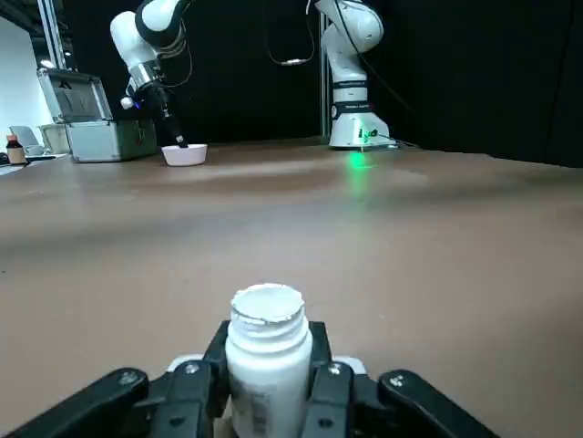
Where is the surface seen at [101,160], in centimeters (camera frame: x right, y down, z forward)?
(-59.1, -19.7, 108.3)

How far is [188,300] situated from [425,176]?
0.528 metres

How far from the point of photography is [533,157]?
2.490 ft

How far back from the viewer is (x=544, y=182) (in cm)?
55.3

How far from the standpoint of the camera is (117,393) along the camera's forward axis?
96 millimetres

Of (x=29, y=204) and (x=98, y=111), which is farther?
(x=98, y=111)

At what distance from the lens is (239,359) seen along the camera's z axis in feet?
0.405

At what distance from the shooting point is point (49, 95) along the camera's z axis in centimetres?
105.6

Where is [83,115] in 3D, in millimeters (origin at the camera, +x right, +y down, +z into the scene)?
(-706, -365, 1179)

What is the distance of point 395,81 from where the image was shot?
1216 mm

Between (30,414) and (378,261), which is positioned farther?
(378,261)

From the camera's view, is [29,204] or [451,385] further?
[29,204]

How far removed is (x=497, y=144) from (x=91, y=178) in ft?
3.127

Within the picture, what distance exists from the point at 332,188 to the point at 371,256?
0.285 metres

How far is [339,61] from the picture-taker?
109.5cm

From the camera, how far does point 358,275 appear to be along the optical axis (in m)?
0.272

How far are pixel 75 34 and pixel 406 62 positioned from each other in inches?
51.79
